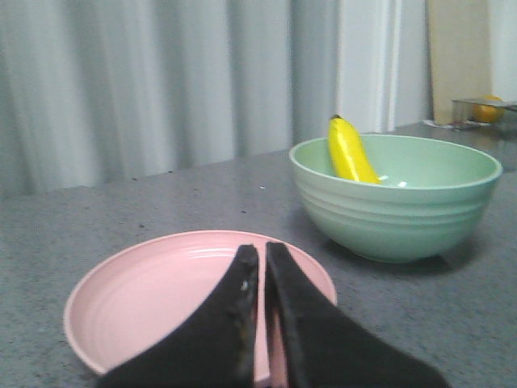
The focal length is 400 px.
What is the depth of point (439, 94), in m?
1.002
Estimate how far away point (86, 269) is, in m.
0.388
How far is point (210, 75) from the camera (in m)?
0.722
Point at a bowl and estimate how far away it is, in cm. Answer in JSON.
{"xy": [428, 204], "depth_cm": 31.7}
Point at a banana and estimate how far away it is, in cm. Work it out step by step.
Pixel: (349, 158)
Endpoints: (332, 160), (362, 146)
Apparent span = √((362 - 332)² + (160 - 146)²) = 33 px
Actual span ≈ 3.8 cm
Distance from the camera = focal length × actual span / apparent span = 400 × 3.8 / 33 = 46.1 cm
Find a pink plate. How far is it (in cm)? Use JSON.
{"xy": [142, 291], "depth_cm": 34.3}
